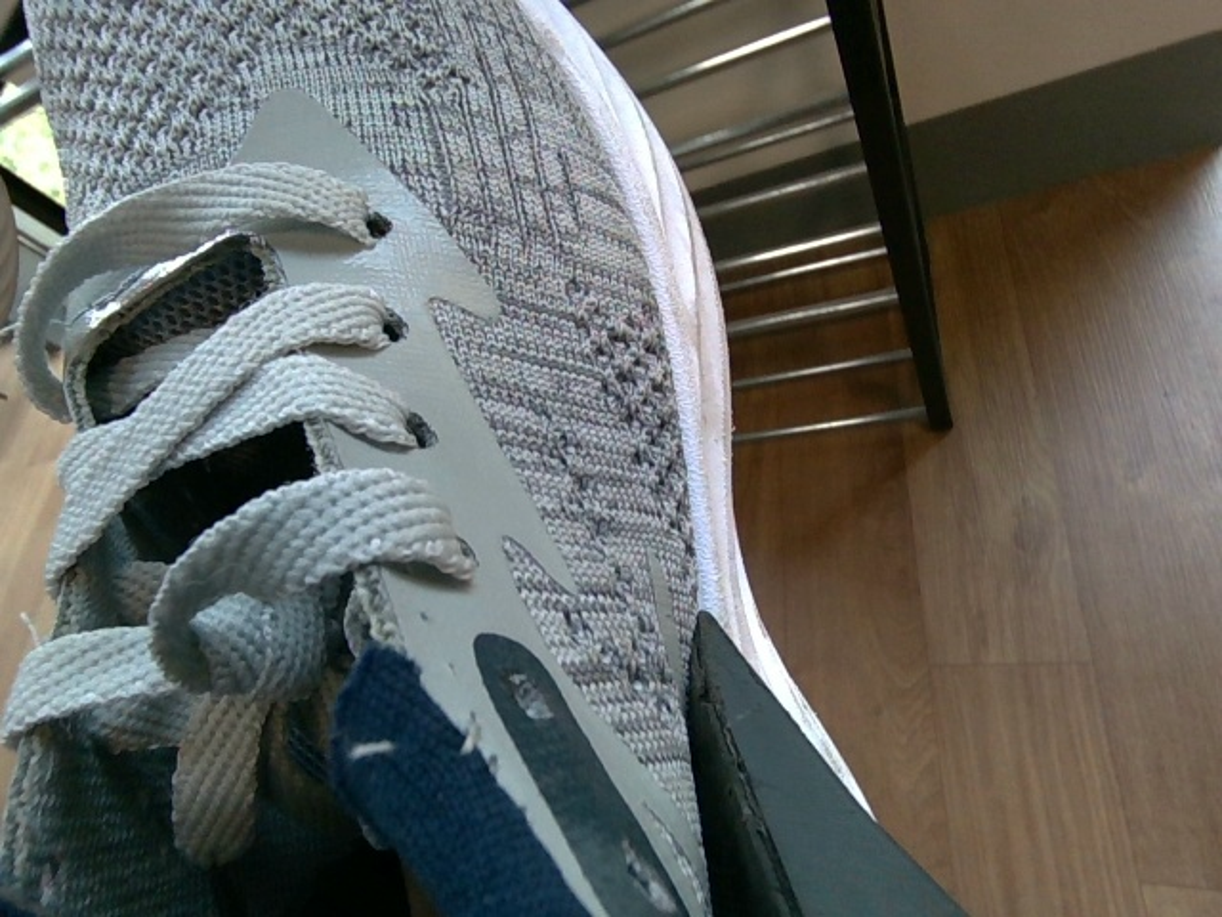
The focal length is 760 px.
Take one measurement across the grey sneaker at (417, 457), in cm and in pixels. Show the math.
Actual span ~ 6.9 cm
Endpoints: (63, 457), (684, 457)
Apparent span = 684 - 63 = 621 px
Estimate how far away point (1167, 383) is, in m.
0.530
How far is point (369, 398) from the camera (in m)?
0.069
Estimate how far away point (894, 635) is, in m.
0.549
